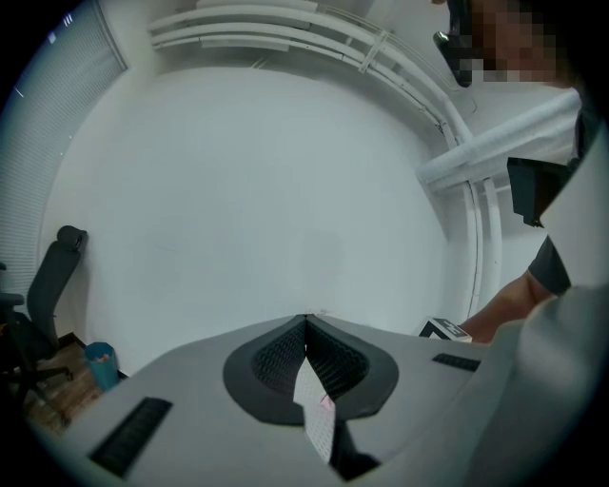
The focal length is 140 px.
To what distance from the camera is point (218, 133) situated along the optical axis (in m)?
0.60

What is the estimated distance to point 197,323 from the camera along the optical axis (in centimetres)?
52.6

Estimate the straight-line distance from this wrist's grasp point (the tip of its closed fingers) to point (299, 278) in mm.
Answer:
555

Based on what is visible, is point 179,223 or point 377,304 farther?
point 377,304

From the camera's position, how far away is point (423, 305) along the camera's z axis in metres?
0.87

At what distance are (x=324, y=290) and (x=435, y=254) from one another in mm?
998

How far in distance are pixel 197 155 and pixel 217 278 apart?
2.073ft

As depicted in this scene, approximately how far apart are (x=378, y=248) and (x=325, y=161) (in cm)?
57.9

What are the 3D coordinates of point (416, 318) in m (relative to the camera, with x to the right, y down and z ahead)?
(0.823, 0.557, 0.841)

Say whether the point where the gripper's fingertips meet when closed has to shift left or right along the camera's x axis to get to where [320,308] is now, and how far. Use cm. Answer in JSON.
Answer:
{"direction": "right", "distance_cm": 6.4}

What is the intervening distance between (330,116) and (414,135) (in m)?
0.96

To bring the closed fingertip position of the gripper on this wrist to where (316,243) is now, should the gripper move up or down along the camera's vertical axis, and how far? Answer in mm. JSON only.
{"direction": "up", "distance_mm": 55}

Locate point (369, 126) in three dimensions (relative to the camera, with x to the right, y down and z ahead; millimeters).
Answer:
(484, -882, 855)

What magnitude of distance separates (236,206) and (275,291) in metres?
0.42

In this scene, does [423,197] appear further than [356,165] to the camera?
Yes

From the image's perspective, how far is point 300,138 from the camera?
2.321 ft

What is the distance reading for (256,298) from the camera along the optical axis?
1.974 ft

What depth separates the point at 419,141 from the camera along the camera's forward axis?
3.370ft

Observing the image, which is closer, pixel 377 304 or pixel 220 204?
pixel 220 204

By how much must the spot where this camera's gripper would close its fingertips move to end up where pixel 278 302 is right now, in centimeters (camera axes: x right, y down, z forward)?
(-13.2, 21.9, 51.3)

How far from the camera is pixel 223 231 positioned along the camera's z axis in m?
0.59

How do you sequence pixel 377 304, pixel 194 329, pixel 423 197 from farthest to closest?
pixel 423 197, pixel 377 304, pixel 194 329

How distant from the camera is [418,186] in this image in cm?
92.9

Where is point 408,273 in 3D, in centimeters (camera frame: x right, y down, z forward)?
(69.0, 20.1, 83.1)

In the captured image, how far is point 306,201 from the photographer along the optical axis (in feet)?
2.26

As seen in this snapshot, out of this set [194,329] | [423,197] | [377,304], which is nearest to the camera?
[194,329]

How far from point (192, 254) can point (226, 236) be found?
18.2cm
